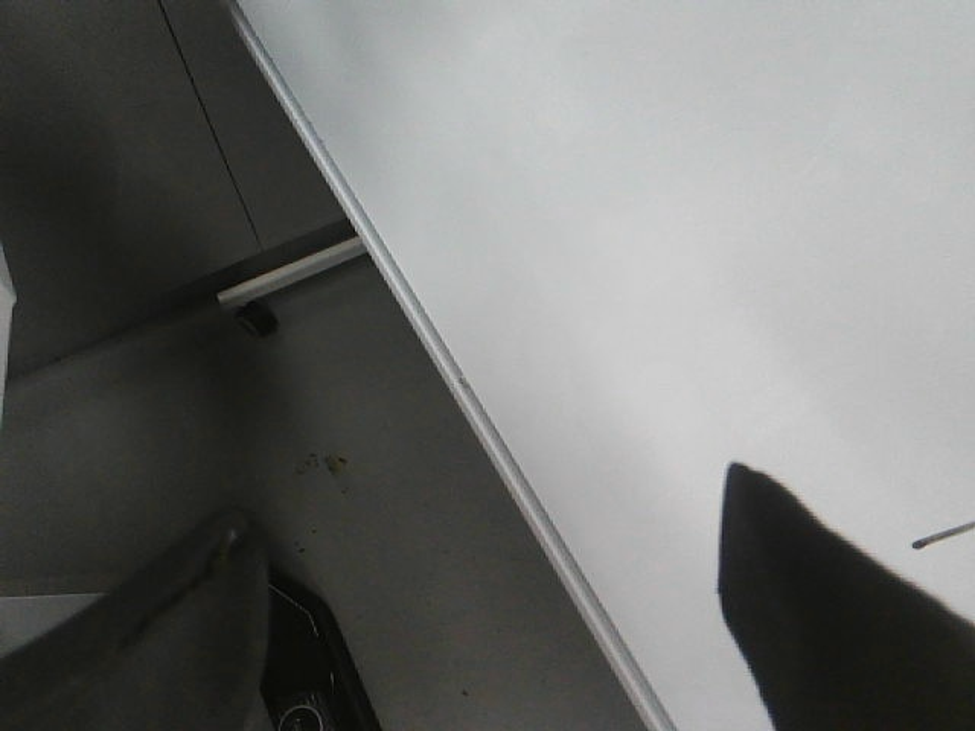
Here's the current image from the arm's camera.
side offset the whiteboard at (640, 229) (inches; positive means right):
3.0
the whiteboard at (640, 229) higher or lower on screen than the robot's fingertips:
higher
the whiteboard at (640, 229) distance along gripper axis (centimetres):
28.1
